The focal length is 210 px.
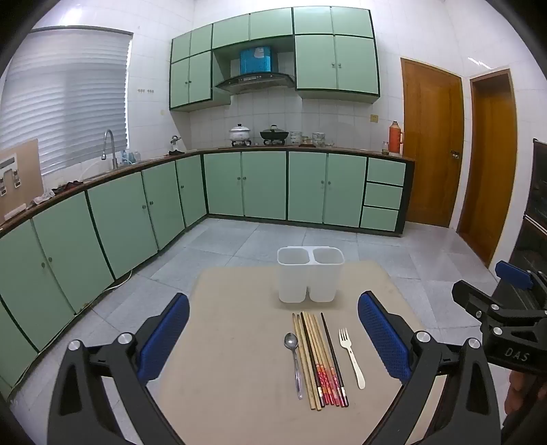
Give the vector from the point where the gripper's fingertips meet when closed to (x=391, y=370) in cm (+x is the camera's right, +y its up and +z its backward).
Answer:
(5.2, -2.6, 6.4)

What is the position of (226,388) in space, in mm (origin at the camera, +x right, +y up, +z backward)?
(-85, -277, -293)

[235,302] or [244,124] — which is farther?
[244,124]

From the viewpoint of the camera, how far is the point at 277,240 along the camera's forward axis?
187.2 cm

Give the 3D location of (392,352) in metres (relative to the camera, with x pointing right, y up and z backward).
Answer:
(0.052, -0.052, -0.070)

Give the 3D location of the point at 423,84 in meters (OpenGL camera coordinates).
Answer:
(1.719, 1.704, -1.460)

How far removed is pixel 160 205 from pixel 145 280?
2.093 ft

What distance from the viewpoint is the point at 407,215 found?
2.222 metres

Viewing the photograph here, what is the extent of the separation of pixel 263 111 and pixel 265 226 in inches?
54.57

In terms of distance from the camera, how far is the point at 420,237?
73.09 inches

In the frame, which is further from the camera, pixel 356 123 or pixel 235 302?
pixel 356 123

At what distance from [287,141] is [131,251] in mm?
1811

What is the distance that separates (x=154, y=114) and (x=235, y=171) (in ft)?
4.024

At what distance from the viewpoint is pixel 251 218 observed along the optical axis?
226.2cm

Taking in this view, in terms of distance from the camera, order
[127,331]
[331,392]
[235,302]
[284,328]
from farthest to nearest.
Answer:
[127,331] > [235,302] > [284,328] > [331,392]

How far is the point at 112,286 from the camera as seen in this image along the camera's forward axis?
3.904ft

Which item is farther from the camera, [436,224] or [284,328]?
[436,224]

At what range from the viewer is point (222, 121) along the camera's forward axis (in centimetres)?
238.1

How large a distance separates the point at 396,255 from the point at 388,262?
0.147 meters

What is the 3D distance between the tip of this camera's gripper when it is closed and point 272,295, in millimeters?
418

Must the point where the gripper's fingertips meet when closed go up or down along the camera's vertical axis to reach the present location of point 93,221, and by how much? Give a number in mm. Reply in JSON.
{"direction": "up", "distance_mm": 108}

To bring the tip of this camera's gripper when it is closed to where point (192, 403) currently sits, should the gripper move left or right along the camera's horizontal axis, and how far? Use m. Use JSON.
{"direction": "left", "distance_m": 0.141}

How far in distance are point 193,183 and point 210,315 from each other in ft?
6.090

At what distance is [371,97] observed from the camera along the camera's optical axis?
4.975ft

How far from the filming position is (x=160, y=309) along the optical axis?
1.092 meters

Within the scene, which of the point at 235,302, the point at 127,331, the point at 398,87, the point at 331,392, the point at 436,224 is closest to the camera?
the point at 331,392

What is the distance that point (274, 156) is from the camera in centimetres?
188.5
